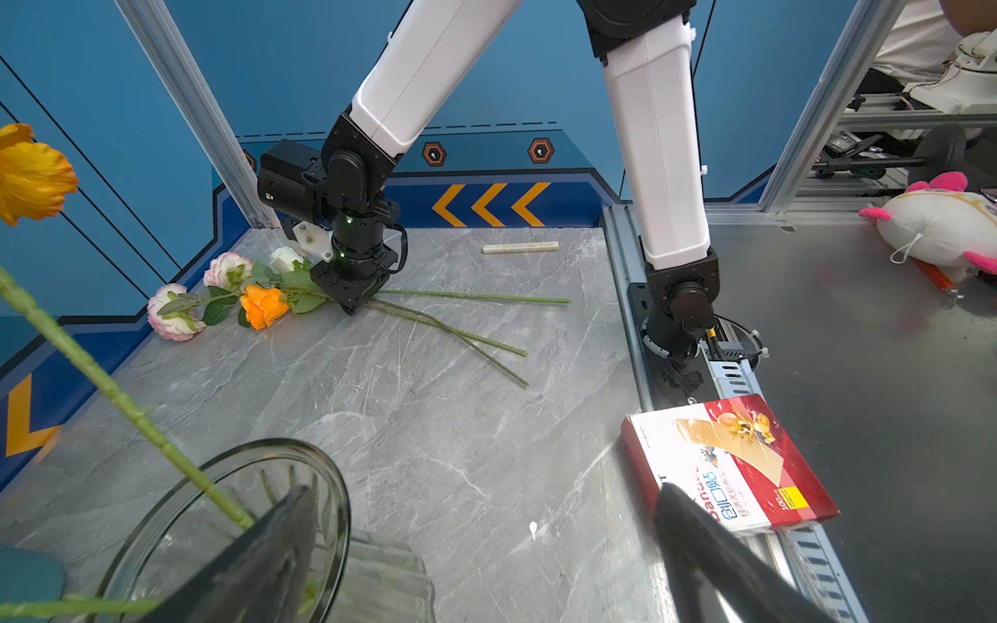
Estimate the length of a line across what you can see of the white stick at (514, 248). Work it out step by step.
True span ≈ 13.4 cm
Opposite edges: (481, 250), (558, 246)
Span in the image = √((558 − 481)² + (250 − 246)²) = 77 px
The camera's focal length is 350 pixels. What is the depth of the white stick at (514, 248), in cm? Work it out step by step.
Depth = focal length × true span ÷ span in the image = 350 × 13.4 ÷ 77 = 60.9 cm
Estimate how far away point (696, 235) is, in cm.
31.9
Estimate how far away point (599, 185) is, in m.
0.655
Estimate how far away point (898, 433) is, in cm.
36.3
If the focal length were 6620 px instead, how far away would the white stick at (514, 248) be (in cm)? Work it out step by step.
Depth = focal length × true span ÷ span in the image = 6620 × 13.4 ÷ 77 = 1152.1 cm
